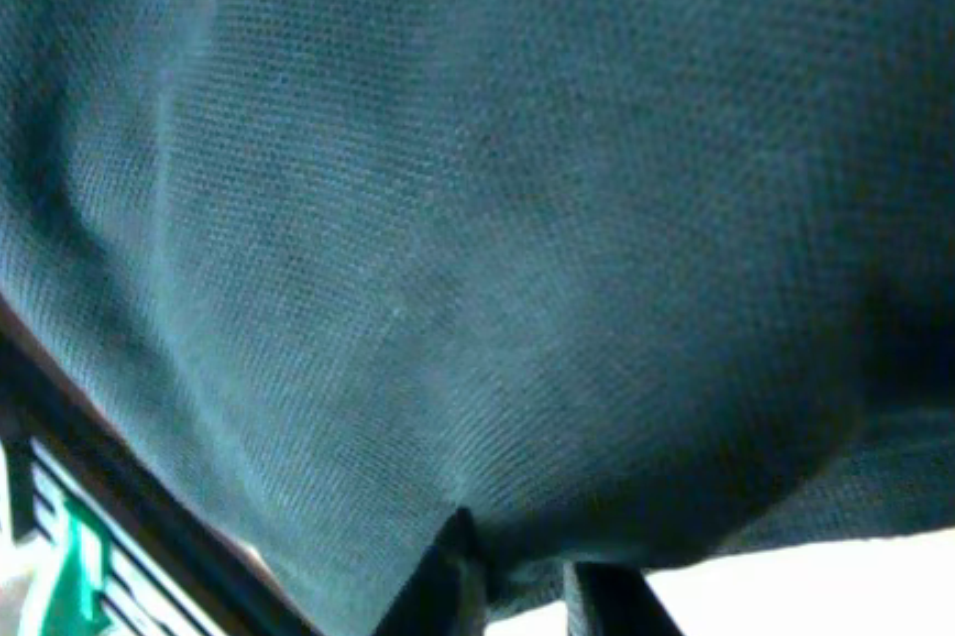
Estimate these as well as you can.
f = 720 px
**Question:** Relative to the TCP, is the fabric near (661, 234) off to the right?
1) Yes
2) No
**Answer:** 1

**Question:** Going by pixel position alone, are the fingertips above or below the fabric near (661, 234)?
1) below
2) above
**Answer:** 1

